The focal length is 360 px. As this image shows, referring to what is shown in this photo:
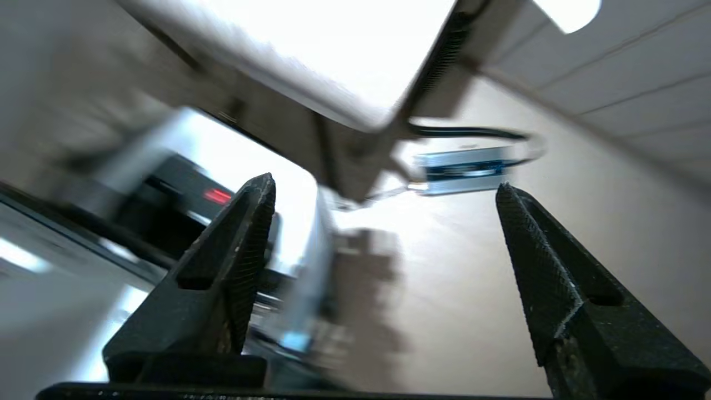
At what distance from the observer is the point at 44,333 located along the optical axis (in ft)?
0.86

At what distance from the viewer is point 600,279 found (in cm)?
7.8

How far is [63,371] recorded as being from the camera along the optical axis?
24.5cm

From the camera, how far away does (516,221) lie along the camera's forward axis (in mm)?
104

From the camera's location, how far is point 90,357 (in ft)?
0.86
